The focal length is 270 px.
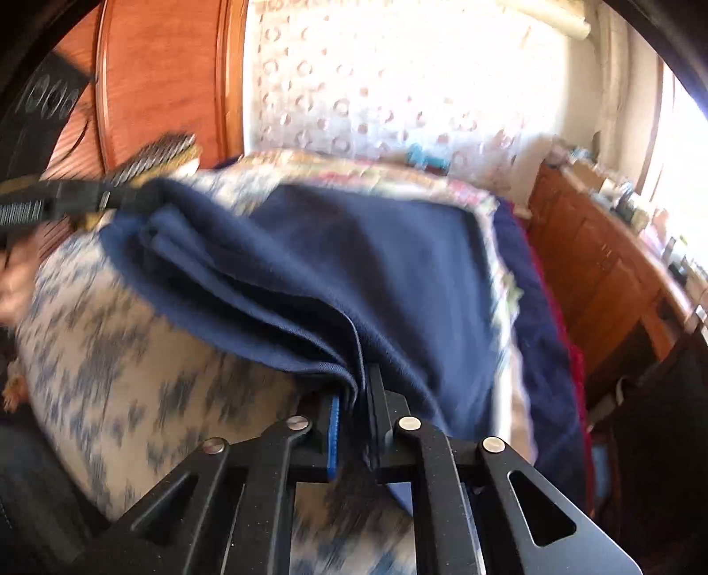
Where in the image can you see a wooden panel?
(163, 80)

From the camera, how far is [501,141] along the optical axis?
4.873 feet

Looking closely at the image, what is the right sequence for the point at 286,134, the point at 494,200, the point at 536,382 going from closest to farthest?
the point at 536,382 → the point at 494,200 → the point at 286,134

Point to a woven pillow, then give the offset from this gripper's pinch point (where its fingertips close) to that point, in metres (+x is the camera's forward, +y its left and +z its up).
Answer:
[168,150], offset (0.239, 0.347, 0.320)

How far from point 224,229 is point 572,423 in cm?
66.2

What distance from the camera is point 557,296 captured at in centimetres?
126.1

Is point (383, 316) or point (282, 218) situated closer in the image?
point (383, 316)

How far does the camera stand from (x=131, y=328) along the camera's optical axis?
187 mm

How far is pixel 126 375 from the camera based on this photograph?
158mm

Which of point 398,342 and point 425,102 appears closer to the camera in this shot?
point 398,342

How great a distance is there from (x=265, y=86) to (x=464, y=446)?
2.48m

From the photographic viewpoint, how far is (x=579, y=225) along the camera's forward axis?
110.7 cm

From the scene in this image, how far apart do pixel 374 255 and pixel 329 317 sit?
0.344ft

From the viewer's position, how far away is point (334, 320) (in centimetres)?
11.7

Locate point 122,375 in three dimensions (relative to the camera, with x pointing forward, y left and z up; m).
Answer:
(0.156, 0.185, -0.059)

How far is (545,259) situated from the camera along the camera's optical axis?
1471 mm

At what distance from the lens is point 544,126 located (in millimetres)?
1274

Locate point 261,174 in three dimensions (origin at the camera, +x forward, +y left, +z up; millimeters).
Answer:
(411, 156, 214)

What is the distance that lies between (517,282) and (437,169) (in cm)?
125.0
